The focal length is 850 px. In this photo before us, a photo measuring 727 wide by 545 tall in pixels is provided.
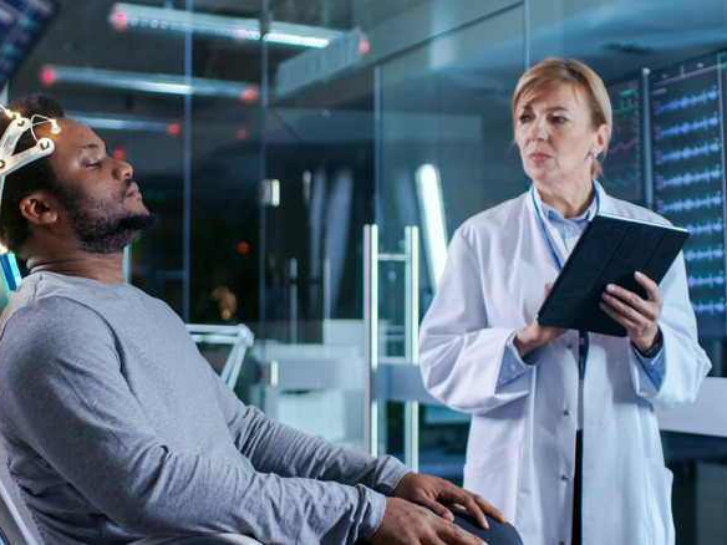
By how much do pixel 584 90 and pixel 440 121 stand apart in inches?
47.7

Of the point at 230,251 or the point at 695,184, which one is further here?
the point at 230,251

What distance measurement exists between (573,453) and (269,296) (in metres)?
2.63

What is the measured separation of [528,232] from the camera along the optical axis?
1967mm

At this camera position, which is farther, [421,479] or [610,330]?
[610,330]

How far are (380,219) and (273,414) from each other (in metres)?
1.21

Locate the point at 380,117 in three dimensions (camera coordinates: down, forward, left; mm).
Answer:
(-650, 3585, -70)

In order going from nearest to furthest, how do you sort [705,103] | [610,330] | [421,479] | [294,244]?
[421,479], [610,330], [705,103], [294,244]

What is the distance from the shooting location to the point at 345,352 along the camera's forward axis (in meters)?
3.89

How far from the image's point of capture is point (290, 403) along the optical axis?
4109 mm

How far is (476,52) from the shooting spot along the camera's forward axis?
302 cm

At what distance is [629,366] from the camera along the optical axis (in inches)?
71.2

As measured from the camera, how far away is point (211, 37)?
4638 millimetres

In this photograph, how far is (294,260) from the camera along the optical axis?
4.15 m

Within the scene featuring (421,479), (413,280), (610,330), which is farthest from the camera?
(413,280)

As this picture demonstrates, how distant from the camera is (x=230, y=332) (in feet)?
14.7

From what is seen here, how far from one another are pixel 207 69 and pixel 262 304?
1.34m

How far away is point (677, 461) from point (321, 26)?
2706mm

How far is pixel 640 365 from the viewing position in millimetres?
1787

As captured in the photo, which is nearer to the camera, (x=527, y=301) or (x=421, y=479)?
(x=421, y=479)

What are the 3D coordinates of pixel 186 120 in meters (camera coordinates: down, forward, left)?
(-0.83, 4.62, 0.96)

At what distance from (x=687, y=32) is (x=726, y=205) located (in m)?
0.48

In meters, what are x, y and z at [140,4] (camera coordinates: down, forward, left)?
(-1.46, 4.63, 1.22)
